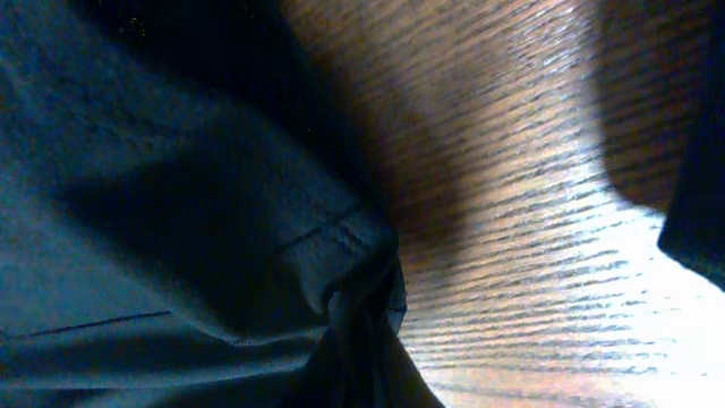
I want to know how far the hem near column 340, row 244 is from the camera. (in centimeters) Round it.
8 centimeters

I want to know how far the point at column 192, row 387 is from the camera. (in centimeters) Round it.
13 centimeters

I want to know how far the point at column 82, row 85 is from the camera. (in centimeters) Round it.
8 centimeters

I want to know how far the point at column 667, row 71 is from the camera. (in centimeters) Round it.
6 centimeters

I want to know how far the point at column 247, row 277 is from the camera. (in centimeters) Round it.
10 centimeters

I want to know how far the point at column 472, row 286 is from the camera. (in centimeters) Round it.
9 centimeters

